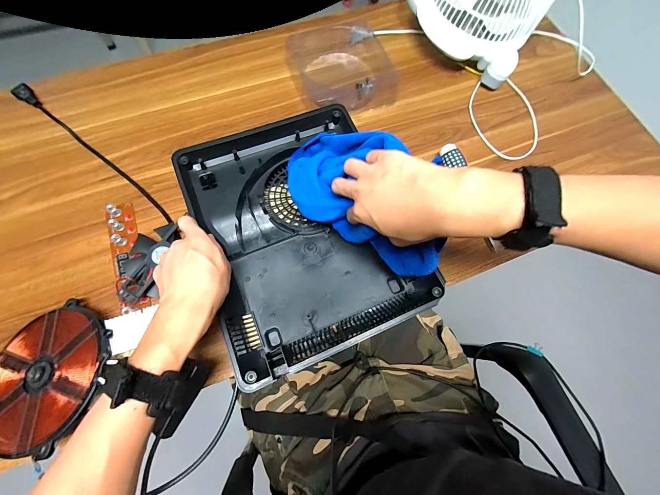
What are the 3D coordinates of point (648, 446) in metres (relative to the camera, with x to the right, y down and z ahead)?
(0.462, 0.290, 0.414)

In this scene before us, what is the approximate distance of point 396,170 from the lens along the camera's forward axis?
269 millimetres

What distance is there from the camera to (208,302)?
289 millimetres

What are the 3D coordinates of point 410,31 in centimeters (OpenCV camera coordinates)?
(16.9, -45.1, 59.5)

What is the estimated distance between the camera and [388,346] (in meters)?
0.562

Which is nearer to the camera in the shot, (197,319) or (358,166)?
(197,319)

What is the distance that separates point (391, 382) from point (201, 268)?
15.77 inches

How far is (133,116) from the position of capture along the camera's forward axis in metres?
0.505

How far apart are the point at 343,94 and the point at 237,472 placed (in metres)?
0.660

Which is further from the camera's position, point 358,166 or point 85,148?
point 85,148

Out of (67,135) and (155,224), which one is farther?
(67,135)

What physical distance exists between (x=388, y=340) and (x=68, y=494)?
476 millimetres

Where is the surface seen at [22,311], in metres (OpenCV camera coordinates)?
(-0.413, 0.086, 0.383)

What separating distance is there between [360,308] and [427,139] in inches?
13.46

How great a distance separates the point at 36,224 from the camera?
1.404 feet

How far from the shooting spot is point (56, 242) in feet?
1.393

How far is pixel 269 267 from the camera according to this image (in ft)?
1.315

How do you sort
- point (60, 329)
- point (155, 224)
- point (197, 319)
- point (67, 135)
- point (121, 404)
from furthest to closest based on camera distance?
point (67, 135)
point (155, 224)
point (60, 329)
point (197, 319)
point (121, 404)

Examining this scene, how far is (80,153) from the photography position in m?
0.467

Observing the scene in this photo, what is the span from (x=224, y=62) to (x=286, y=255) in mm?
432

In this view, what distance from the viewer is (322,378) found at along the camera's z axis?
1.740 ft

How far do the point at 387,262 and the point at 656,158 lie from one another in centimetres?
59.1

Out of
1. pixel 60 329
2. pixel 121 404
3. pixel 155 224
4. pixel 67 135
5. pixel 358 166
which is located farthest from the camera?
pixel 67 135
